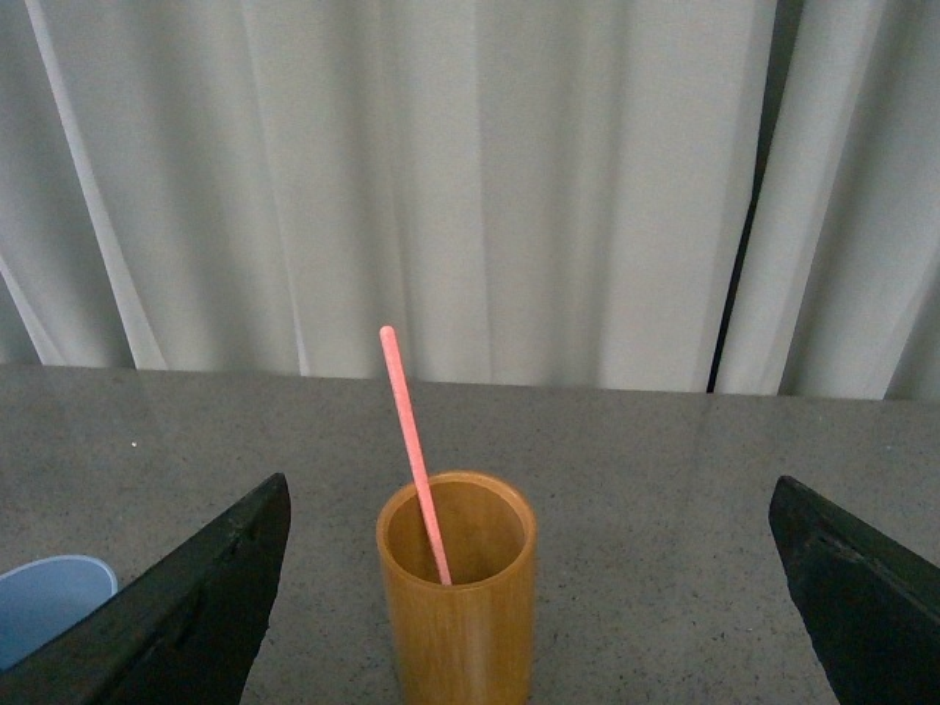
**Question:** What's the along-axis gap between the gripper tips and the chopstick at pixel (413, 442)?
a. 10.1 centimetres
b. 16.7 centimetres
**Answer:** b

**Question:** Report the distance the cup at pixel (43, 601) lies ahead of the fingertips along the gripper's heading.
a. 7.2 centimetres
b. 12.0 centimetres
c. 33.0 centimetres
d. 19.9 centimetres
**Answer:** b

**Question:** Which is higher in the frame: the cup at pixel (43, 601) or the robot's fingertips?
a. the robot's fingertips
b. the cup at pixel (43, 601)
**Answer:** a

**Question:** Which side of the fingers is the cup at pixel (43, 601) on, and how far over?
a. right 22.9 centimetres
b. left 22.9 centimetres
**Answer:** b

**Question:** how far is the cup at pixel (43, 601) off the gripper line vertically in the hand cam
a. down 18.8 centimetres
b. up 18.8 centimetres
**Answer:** a

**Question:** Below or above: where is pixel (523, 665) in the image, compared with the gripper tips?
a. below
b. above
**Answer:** a

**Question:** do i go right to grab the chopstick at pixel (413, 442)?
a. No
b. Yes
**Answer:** a

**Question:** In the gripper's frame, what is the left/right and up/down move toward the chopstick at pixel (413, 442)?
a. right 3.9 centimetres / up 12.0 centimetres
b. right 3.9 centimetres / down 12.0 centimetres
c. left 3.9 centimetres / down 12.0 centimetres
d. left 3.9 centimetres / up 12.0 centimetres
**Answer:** c

